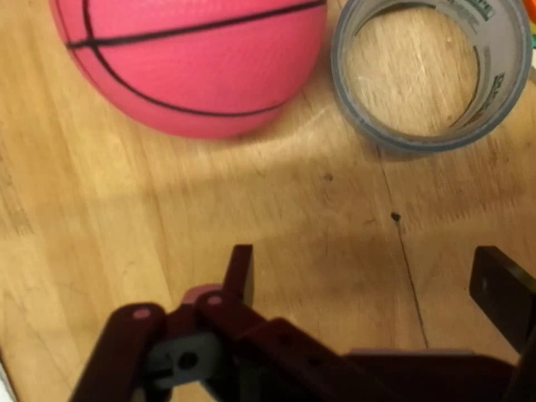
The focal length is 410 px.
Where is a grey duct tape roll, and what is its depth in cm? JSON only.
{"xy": [492, 20], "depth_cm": 20.0}
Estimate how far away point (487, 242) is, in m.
0.246
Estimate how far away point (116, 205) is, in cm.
26.6
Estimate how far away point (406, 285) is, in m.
0.254
